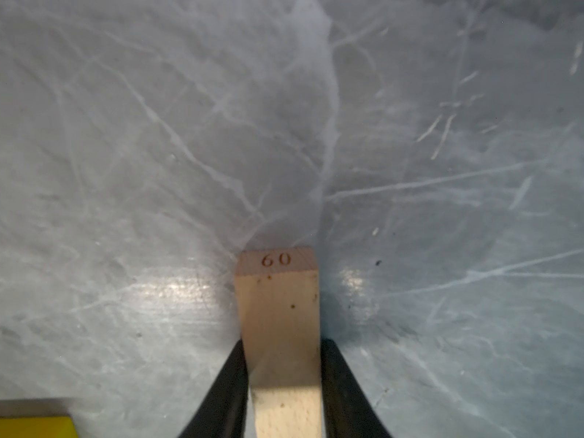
Let me know the depth of the tan block at (276, 299).
(A) 0.074 m
(B) 0.284 m
(C) 0.145 m
(A) 0.074 m
At what distance from the camera does the point at (549, 252) appear?
(A) 0.048 m
(B) 0.025 m
(C) 0.092 m
(D) 0.178 m
(C) 0.092 m
Could you check if the point at (424, 232) is closer to the camera than 0.06 m?
(A) Yes
(B) No
(B) No
Is the point at (296, 312) nearer to the camera than the point at (527, 367), or the other way round?
(A) the point at (527, 367)
(B) the point at (296, 312)
(B) the point at (296, 312)
Distance, the point at (24, 273) to the point at (404, 421)?
(A) 0.236 m
(B) 0.163 m
(B) 0.163 m
Distance of the point at (24, 273) from the lens?
(A) 0.081 m
(B) 0.048 m
(A) 0.081 m
